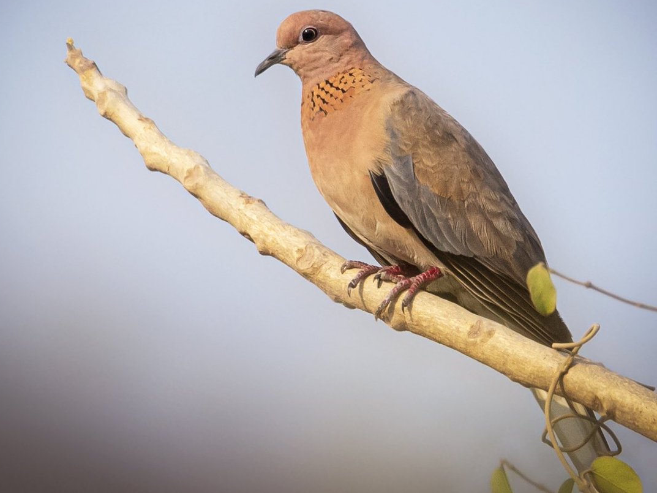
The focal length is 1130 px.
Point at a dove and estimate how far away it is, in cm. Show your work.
Position in the image: (416, 193)
Edges: (287, 17), (607, 451)
Span in the image = √((607 − 287)² + (451 − 17)²) = 539 px
True span ≈ 24.0 cm
Distance from the camera = focal length × true span ÷ span in the image = 1130 × 24.0 ÷ 539 = 50.3 cm
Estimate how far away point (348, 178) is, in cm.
50.3
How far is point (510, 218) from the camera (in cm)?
50.7
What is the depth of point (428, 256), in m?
0.502
